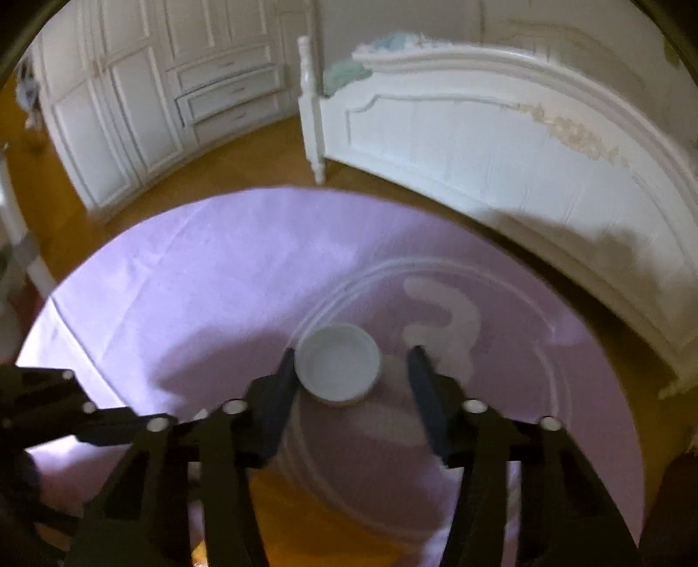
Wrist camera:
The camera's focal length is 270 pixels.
1. What distance separates point (248, 259) from the camera? A rough figure will do. Write numbers in words.
sixteen centimetres
2. What distance separates point (421, 411) from the camera? A rough figure will do. Write numbers in words.
nine centimetres
3. What distance separates point (554, 248) from the camera? A rough figure will do. Write numbers in words.
sixty-four centimetres
